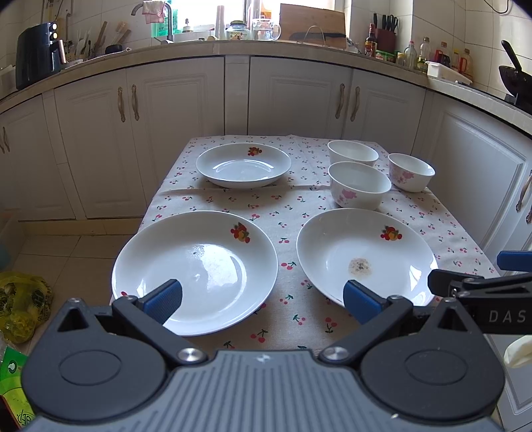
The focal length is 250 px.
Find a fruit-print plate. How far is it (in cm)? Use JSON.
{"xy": [366, 246], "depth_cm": 31.1}
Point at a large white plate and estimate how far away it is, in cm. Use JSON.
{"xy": [239, 165], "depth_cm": 50.0}
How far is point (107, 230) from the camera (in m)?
1.083
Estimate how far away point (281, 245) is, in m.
0.320
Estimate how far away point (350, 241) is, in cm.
31.9
